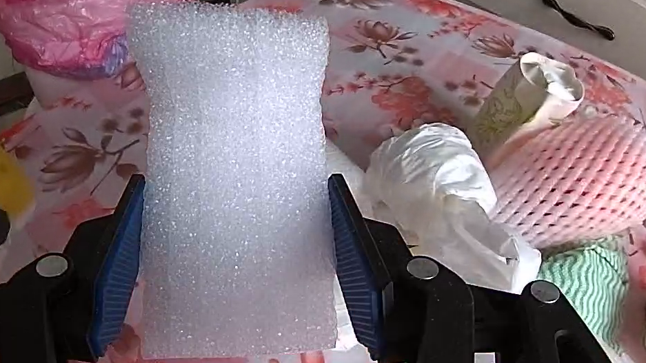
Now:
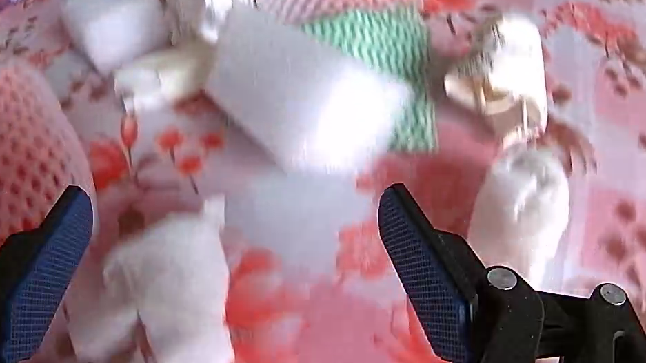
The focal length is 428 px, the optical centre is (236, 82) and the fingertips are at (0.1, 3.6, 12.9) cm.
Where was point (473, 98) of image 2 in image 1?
out of view
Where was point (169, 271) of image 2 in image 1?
out of view
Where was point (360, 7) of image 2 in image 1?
[590, 234]
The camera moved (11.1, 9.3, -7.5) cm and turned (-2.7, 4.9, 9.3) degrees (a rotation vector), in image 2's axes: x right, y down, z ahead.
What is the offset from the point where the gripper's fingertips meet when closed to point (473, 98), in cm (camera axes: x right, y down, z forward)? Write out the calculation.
Same point in image 1: out of view, so can't triangulate
Estimated depth ≈ 18.3 cm
Right of the camera ≈ 11.4 cm
Down from the camera ≈ 0.8 cm
From the fingertips = (right, down, depth) - fingertips = (11.4, 0.8, 18.3) - (0.1, 3.6, 12.9) = (11.3, -2.8, 5.4) cm
Is that point where the fingertips would close? no
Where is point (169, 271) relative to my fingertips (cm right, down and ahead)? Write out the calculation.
Same point in image 1: out of view, so can't triangulate
Estimated depth ≈ 14.3 cm
Right of the camera ≈ -2.4 cm
Down from the camera ≈ 6.9 cm
From the fingertips = (right, down, depth) - fingertips = (-2.4, 6.9, 14.3) - (0.1, 3.6, 12.9) = (-2.5, 3.3, 1.4) cm
Is that point where the fingertips would close? no
